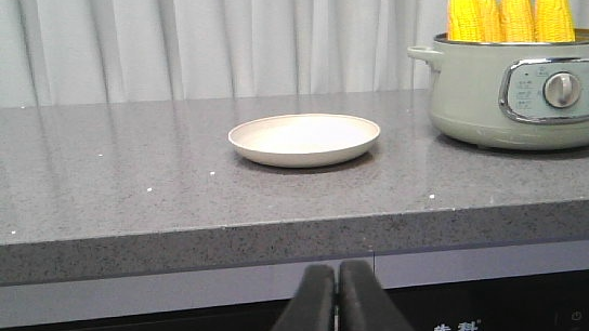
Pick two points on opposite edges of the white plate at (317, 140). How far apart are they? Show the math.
Physical span: about 18.4 cm
Endpoints: (230, 140), (375, 140)
Apparent span = 375 - 230 = 145 px
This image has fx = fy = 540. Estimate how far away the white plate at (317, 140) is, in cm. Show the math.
Depth = focal length * physical span / apparent span = 540 * 18.4 / 145 = 68.5 cm
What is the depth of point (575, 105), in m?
0.612
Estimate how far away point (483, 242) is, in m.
0.532
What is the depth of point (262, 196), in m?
0.556
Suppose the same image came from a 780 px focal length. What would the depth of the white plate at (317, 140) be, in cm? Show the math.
Depth = focal length * physical span / apparent span = 780 * 18.4 / 145 = 99.0 cm
